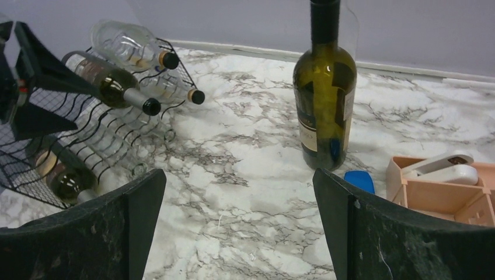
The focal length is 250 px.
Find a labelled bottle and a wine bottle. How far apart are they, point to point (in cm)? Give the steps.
Labelled bottle: at (68, 177), depth: about 46.3 cm
Wine bottle: at (325, 72), depth: about 27.8 cm
Difference in the image plane: about 44.2 cm
Depth difference = 46.3 - 27.8 = 18.5 cm
Total distance = sqrt(difference in the image plane^2 + depth difference^2) = sqrt(44.2^2 + 18.5^2) = 47.9 cm
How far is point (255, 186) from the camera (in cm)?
44.3
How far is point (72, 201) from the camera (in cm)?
46.5
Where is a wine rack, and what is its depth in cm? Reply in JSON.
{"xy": [21, 175], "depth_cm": 54.4}
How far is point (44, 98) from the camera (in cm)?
64.5
